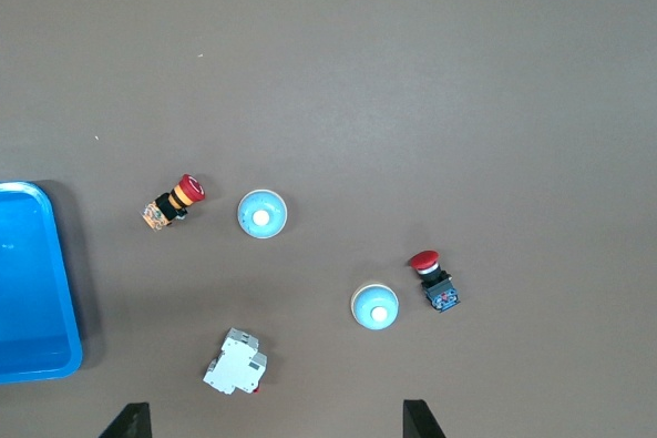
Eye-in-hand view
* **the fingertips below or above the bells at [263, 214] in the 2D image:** Below.
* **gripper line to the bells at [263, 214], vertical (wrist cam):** Up: 65 mm.
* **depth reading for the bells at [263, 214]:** 530 mm.
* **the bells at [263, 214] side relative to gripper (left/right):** Left.
